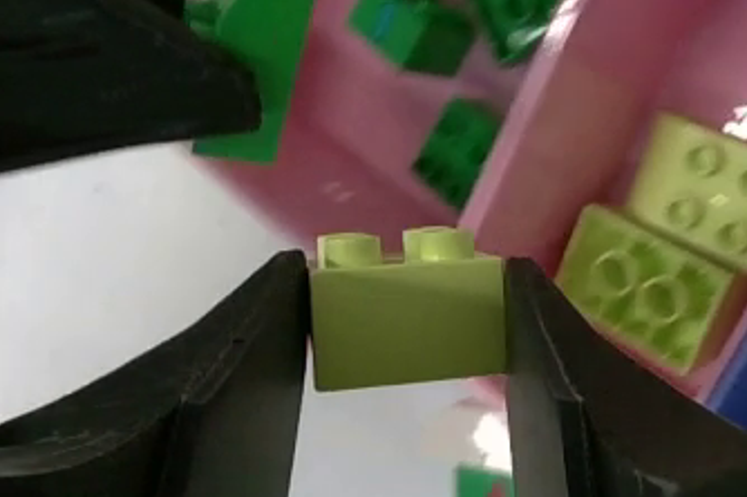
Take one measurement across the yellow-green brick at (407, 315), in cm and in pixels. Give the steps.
Real span: about 2.4 cm
Edges: (402, 240), (413, 382)
Span in the image = sqrt((413 - 402)^2 + (382 - 240)^2) = 142 px
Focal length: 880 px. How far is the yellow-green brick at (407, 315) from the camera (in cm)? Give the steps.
Distance from the camera = focal length * real span / span in the image = 880 * 2.4 / 142 = 14.9 cm
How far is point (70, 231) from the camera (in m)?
0.47
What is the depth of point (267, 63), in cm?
18.9
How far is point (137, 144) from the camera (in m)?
0.18
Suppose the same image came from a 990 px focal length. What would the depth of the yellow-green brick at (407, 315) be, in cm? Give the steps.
Distance from the camera = focal length * real span / span in the image = 990 * 2.4 / 142 = 16.7 cm
